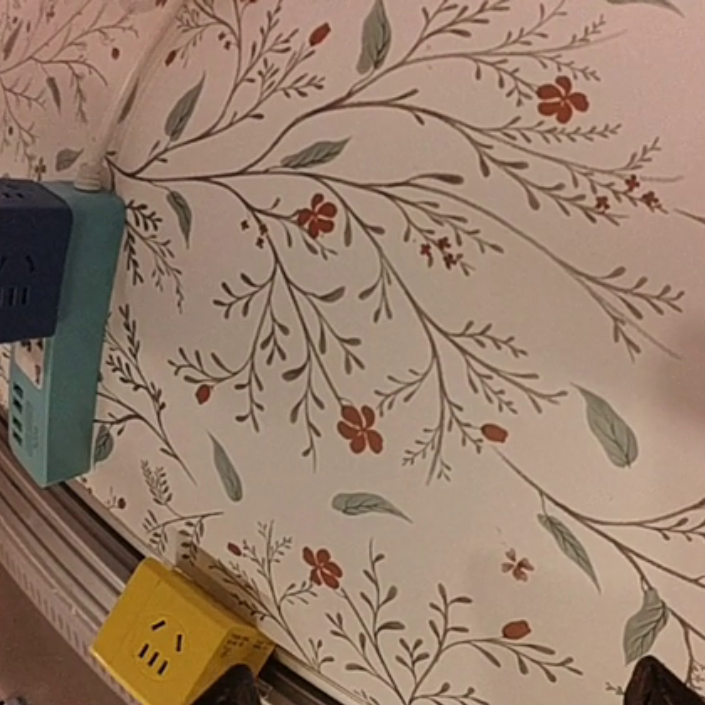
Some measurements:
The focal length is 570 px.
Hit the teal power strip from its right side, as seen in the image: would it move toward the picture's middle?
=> no
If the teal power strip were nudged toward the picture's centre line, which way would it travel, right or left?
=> right
